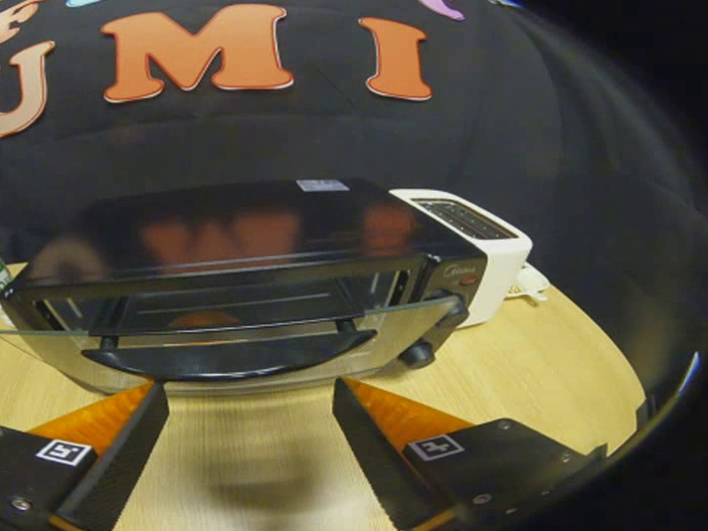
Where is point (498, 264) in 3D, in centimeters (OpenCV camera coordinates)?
(16.4, -0.3, 33.6)

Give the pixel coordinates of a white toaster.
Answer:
(478, 242)

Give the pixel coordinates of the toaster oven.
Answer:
[242, 288]

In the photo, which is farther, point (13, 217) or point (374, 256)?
point (13, 217)

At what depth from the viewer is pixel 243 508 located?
17.9cm

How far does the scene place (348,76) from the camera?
1.857 feet

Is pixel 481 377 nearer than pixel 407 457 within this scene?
No

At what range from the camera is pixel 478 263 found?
234 millimetres

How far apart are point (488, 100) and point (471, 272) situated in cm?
73.3

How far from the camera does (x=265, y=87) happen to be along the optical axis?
1.736ft

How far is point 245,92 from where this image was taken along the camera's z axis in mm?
524

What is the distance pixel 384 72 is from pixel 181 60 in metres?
0.41

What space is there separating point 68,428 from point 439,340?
273mm

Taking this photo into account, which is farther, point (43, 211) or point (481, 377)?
point (43, 211)

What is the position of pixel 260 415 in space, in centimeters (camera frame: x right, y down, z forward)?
(-8.0, 16.4, 26.9)

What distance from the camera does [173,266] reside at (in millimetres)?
183

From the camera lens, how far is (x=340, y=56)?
1.749 ft

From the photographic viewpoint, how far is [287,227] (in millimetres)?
253

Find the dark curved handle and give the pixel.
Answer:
(231, 357)

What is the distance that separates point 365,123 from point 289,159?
0.624ft
